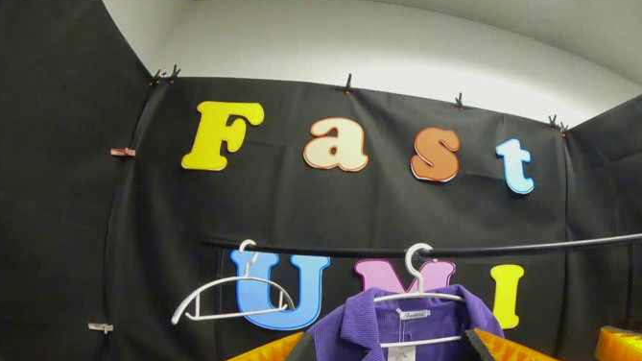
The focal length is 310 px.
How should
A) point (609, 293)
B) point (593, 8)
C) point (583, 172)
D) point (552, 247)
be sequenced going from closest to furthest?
point (552, 247), point (609, 293), point (583, 172), point (593, 8)

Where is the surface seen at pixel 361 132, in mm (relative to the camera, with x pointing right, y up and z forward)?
(149, 206, 1147)

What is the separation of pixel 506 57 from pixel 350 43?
1.146 metres

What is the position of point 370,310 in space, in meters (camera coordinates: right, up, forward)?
(0.065, -0.216, 0.408)

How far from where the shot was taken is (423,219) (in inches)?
40.00

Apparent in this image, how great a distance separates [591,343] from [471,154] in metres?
1.010

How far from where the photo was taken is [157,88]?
4.097 feet

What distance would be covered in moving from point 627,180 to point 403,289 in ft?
3.104

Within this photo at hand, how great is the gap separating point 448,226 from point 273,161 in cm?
68.0

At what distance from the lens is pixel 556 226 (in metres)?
0.984

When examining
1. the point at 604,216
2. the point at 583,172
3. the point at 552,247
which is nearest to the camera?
the point at 552,247

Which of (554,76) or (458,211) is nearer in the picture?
(458,211)

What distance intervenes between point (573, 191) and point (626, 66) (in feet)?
7.416

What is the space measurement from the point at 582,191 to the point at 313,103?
1.218 metres

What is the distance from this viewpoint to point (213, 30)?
1.899 m

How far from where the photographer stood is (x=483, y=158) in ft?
3.657

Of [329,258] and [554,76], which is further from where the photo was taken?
[554,76]

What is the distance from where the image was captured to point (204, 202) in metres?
1.042

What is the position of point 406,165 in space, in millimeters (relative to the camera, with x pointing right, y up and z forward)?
(313, 64, 1097)

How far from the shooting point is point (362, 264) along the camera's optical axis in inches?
37.62

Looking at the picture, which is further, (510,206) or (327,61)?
(327,61)

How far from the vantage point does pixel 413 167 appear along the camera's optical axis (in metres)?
1.094

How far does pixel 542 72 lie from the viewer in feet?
5.685
